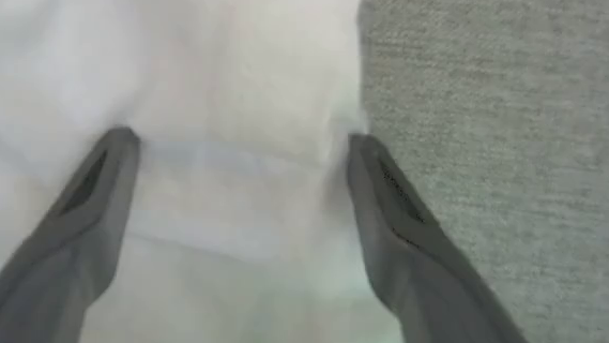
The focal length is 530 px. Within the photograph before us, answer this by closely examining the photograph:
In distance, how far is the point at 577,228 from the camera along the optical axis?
0.111 meters

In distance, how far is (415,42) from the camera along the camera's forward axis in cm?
9.6

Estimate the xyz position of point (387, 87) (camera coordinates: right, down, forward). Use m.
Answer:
(0.015, -0.015, 0.098)

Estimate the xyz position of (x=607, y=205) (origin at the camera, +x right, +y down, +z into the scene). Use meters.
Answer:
(0.057, 0.006, 0.111)

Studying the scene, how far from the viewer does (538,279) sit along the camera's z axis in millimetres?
112

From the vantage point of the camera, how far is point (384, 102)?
9.9 cm

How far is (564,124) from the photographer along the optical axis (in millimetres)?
105

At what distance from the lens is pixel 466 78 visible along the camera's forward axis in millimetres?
99

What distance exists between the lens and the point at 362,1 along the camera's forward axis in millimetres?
94

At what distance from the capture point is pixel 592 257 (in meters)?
0.113

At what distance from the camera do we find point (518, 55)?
100 mm

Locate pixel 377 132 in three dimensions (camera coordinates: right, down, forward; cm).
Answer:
(1.3, -0.7, 10.0)
